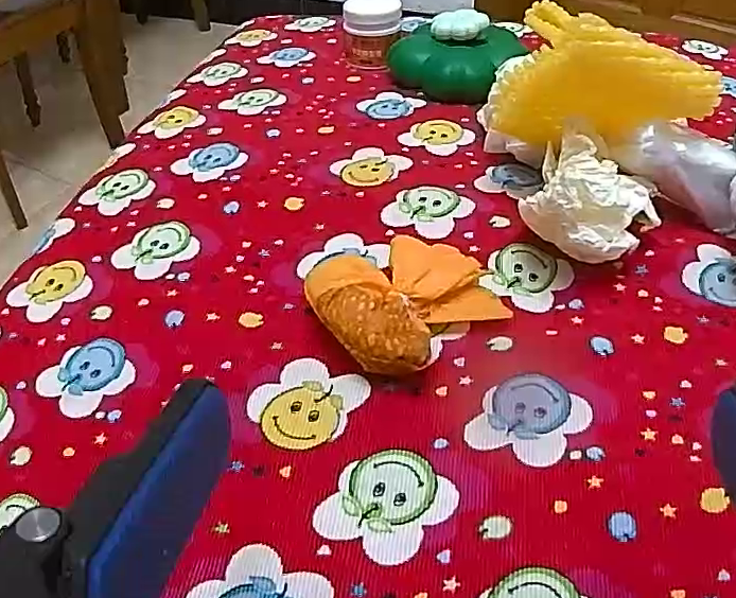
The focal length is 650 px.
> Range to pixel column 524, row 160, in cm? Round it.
31 centimeters
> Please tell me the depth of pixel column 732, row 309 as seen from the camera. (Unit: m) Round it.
0.23 meters
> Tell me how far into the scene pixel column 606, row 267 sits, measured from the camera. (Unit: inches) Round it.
10 inches
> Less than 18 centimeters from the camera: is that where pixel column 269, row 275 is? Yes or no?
no
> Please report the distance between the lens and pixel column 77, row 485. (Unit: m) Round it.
0.20 meters
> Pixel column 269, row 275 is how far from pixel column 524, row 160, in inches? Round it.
5 inches
